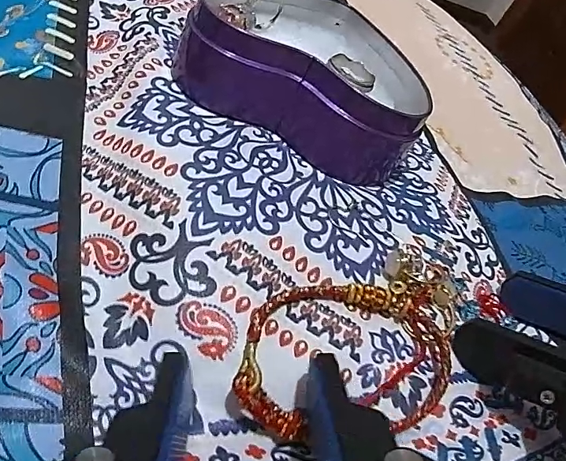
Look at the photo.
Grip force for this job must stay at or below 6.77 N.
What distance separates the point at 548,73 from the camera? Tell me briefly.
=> The depth of the point at 548,73 is 1.754 m.
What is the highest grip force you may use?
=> 6.77 N
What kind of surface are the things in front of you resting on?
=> They are resting on a patterned cloth with paisley and scroll designs.
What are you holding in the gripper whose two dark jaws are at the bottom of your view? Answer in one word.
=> Nothing
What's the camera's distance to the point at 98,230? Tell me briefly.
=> Relative to the camera, the point at 98,230 sits at a depth of 0.142 m.
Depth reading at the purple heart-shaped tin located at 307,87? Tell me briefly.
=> In camera coordinates, the purple heart-shaped tin located at 307,87 has a depth of 0.168 m.
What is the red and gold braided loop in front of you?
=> It looks like a braided bracelet with gold-coloured beads.
